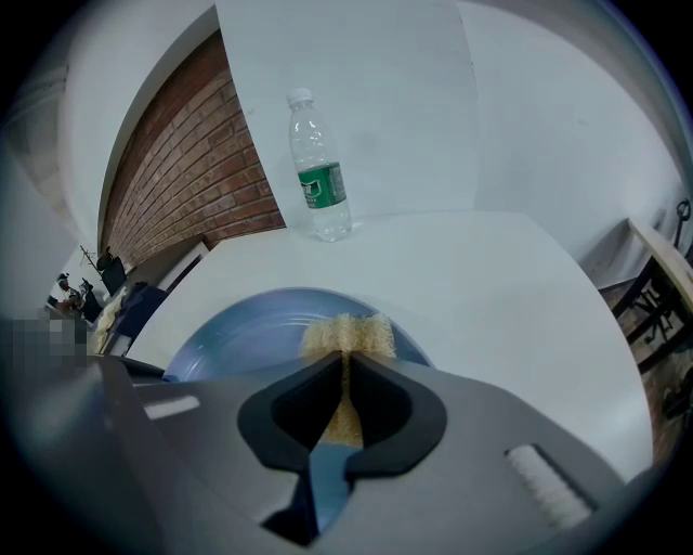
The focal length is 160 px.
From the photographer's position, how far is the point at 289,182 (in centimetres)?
30.3

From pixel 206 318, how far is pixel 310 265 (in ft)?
0.61

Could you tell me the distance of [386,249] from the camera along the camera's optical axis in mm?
230

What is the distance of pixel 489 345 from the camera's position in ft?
0.34

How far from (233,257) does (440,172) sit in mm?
460

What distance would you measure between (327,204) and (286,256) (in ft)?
0.39

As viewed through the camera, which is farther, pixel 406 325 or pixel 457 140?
pixel 457 140

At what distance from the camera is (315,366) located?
0.271 feet

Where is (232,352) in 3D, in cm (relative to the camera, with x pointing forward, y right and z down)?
(14.1, -11.9, 8.5)

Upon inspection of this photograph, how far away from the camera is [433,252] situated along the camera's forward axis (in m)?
0.20

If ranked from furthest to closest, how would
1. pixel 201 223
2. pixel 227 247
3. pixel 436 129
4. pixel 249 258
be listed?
1. pixel 201 223
2. pixel 227 247
3. pixel 249 258
4. pixel 436 129

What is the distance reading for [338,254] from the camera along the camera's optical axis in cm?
24.7

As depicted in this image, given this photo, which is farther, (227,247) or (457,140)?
(227,247)

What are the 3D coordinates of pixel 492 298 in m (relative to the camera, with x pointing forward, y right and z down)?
(0.133, 0.149, 0.028)

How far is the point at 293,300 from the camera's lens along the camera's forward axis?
6.14 inches

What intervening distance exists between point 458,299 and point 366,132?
0.933 ft

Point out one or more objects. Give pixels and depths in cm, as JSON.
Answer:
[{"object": "bottle", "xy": [317, 169], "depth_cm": 19.9}, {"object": "plate", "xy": [232, 337], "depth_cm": 14.6}, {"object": "sponge", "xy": [347, 339], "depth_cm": 11.2}]

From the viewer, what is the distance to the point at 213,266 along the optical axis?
0.33m
